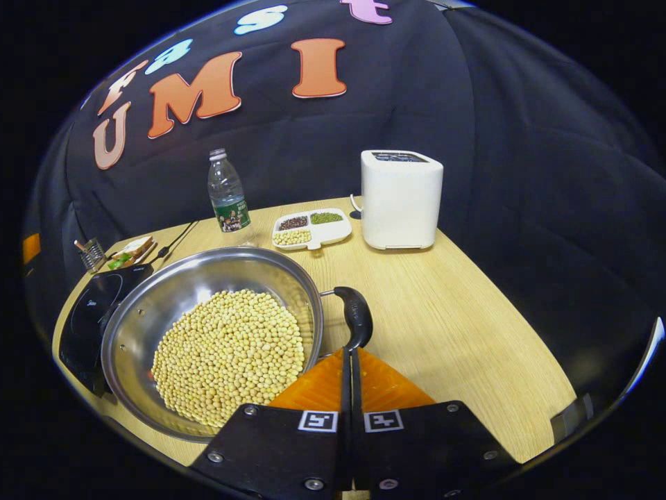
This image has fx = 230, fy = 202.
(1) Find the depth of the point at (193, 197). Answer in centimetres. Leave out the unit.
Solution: 62.1
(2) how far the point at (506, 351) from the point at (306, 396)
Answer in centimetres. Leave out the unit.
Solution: 22.3
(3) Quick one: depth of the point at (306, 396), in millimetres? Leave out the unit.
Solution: 81
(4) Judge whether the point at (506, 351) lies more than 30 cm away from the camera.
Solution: No.
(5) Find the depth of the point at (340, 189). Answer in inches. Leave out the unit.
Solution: 26.9
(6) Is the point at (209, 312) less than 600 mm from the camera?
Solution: Yes.
